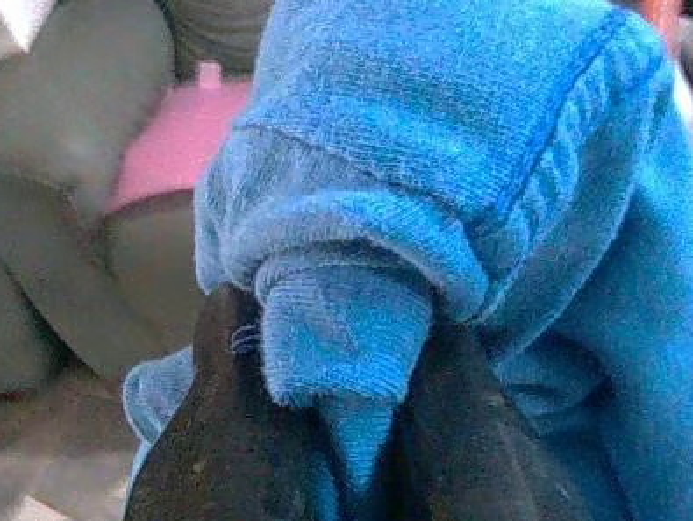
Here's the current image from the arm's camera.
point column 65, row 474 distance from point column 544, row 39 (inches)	46
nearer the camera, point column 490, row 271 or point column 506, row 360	point column 490, row 271
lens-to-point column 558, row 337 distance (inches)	4
